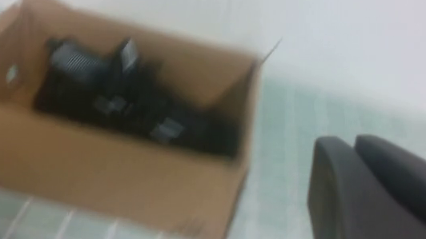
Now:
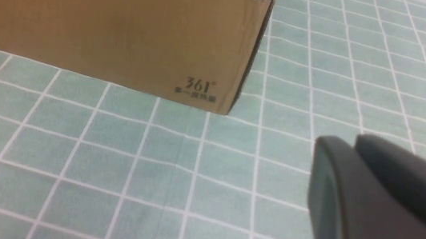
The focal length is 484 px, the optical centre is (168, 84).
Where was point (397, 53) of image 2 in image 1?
hidden
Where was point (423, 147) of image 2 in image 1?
out of view
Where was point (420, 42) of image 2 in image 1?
hidden
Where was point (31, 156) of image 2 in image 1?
out of view
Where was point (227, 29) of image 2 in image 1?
[210, 192]
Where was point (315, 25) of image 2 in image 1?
[298, 146]
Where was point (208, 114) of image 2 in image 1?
out of view
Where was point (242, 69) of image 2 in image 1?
[225, 220]
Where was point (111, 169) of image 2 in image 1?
out of view
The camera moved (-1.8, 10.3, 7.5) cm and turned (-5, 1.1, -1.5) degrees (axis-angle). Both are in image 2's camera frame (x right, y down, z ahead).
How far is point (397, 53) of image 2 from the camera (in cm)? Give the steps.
Same point in image 1: hidden, so can't triangulate
Depth ≈ 58.4 cm
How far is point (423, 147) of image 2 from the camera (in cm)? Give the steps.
Same point in image 1: out of view, so can't triangulate
Depth ≈ 45.6 cm
